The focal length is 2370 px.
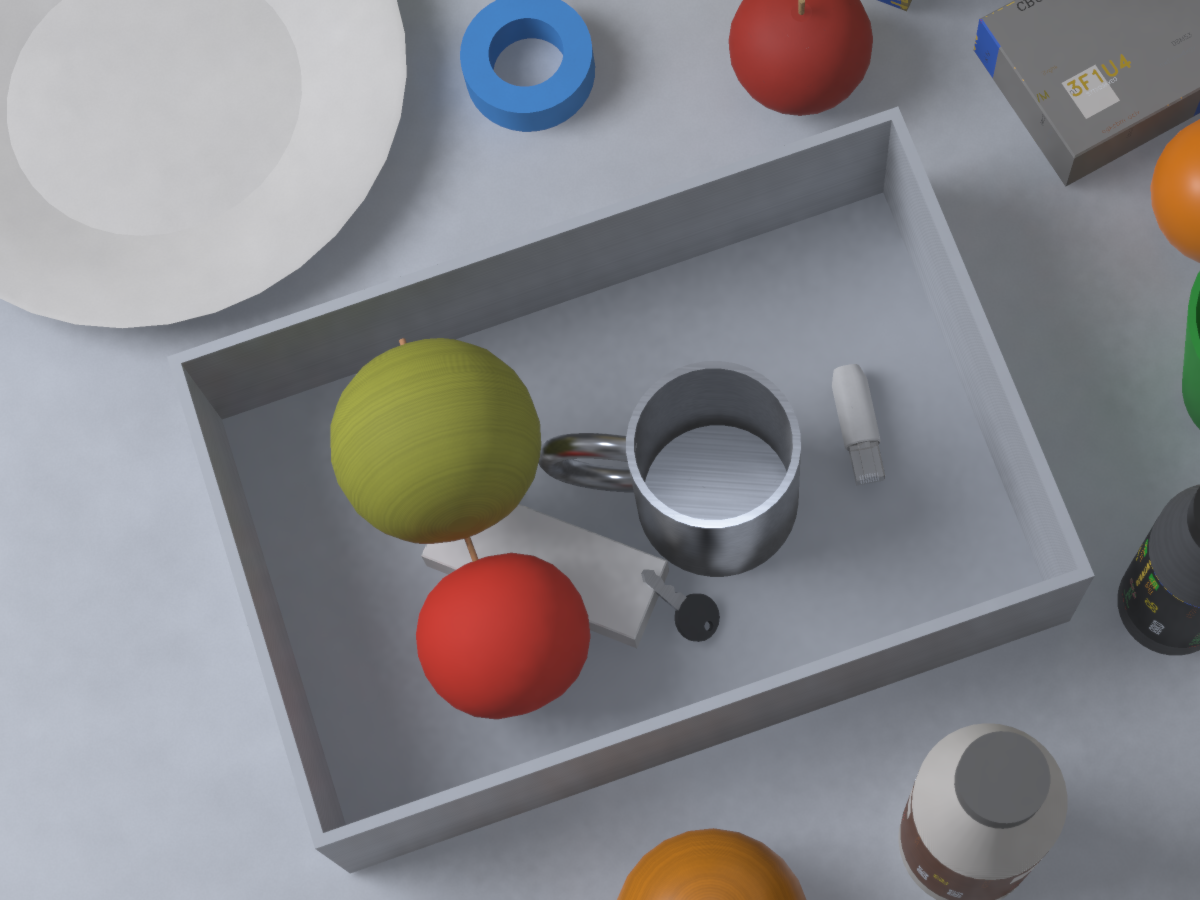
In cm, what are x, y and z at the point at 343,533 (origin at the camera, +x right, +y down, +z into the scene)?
(-10.4, 3.4, 96.4)

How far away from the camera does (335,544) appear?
963 millimetres

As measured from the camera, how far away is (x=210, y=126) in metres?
1.020

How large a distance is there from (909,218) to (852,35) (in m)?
0.079

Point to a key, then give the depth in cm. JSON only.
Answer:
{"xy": [686, 609], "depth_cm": 93.3}

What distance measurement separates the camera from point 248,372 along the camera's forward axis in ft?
3.098

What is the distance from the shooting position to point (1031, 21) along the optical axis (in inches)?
38.55

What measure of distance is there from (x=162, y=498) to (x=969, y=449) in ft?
1.085

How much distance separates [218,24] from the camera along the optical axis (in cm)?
103.4

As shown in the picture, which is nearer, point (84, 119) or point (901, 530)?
point (901, 530)

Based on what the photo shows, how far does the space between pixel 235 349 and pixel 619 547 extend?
16.9 centimetres

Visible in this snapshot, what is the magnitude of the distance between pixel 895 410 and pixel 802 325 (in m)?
0.053

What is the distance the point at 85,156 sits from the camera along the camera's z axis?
3.346 feet

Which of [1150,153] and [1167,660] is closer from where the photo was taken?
[1167,660]

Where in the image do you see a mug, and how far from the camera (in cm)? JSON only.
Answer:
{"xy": [699, 466], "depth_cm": 95.8}

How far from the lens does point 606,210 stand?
919 millimetres

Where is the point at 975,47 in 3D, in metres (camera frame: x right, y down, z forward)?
(0.159, -0.171, 1.005)

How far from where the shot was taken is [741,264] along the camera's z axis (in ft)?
3.235
